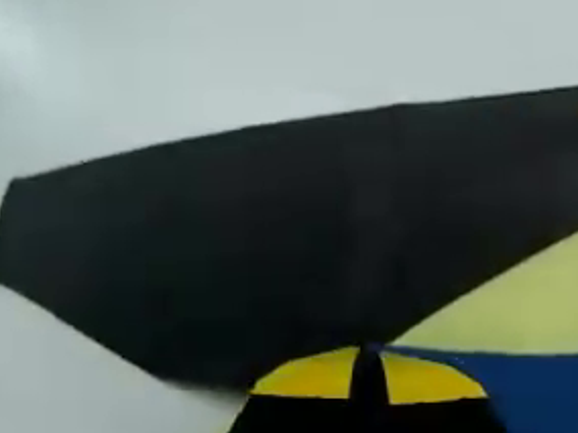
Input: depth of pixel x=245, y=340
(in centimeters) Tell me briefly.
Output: Roughly 17.3 cm from the viewpoint.
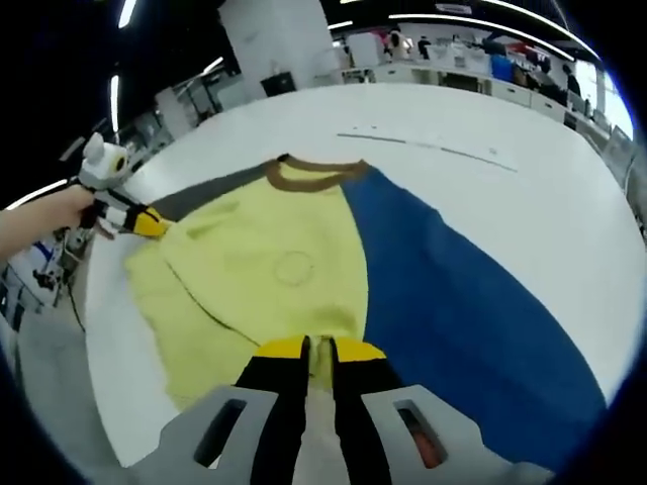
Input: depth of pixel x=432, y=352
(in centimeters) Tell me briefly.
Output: Roughly 9.7 cm from the viewpoint.
